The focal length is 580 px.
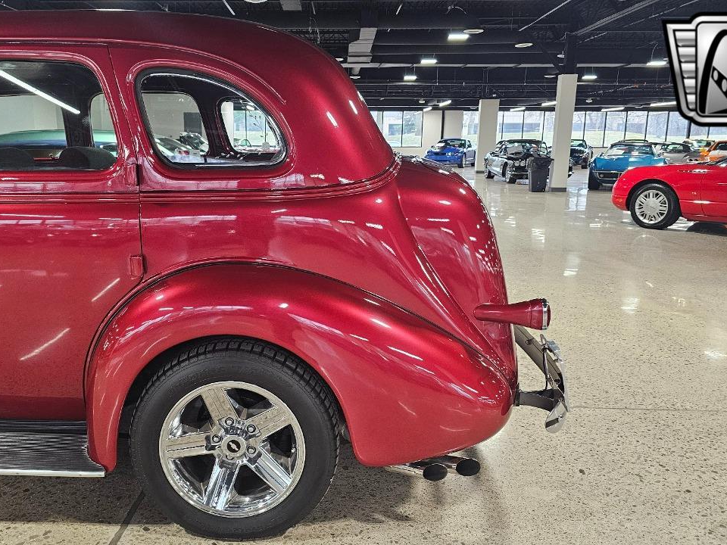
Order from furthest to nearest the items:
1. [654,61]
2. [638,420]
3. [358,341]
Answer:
1. [654,61]
2. [638,420]
3. [358,341]

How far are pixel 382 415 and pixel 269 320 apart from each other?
507mm

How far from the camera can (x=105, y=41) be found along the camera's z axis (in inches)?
76.5

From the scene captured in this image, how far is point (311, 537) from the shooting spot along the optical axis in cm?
213

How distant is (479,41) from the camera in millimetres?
16642

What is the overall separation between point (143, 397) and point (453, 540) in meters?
1.23

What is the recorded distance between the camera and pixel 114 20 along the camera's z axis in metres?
2.00

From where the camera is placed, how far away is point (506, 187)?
18.2 metres

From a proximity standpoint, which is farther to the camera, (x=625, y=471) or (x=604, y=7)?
(x=604, y=7)

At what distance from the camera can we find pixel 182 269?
198cm

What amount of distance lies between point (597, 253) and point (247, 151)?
6327 mm

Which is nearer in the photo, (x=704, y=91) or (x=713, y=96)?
(x=704, y=91)

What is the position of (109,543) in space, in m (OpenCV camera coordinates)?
(-0.91, 0.97, 2.02)

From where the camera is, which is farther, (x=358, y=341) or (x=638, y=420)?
(x=638, y=420)

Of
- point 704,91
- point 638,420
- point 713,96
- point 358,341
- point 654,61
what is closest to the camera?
point 358,341

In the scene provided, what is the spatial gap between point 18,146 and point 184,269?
2.71 ft

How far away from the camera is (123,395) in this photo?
1923mm

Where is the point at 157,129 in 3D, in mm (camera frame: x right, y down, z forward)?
(-731, -510, 2030)

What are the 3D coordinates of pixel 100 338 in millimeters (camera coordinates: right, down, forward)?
(-932, 235, 2006)

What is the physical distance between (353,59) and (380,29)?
4602 mm

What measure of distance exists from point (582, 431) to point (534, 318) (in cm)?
121

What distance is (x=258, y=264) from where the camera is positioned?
1.99 metres

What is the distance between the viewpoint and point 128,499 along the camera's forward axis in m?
2.27
